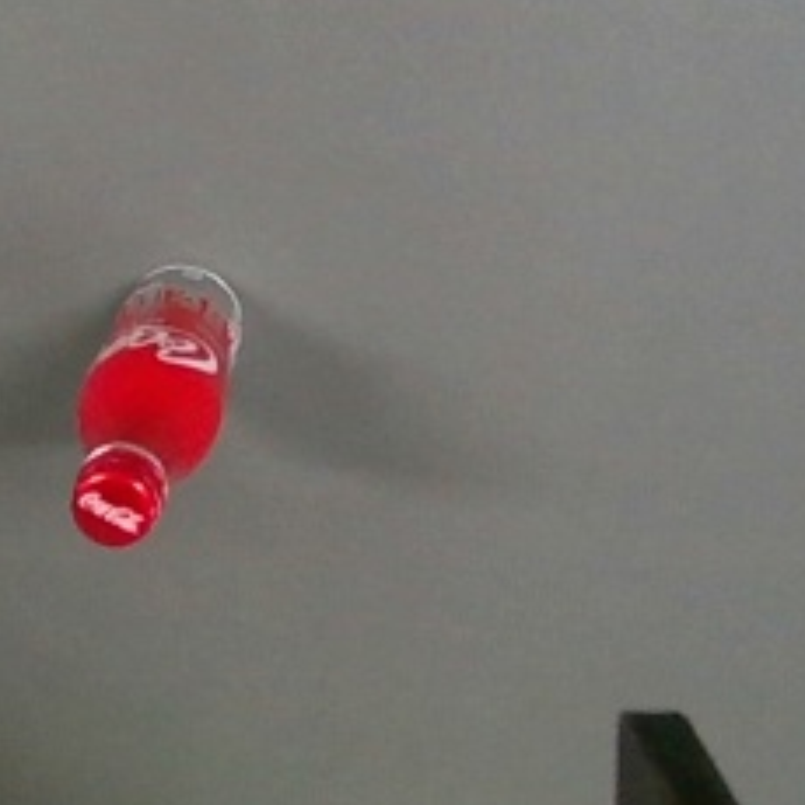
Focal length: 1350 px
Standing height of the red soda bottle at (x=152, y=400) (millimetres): 182
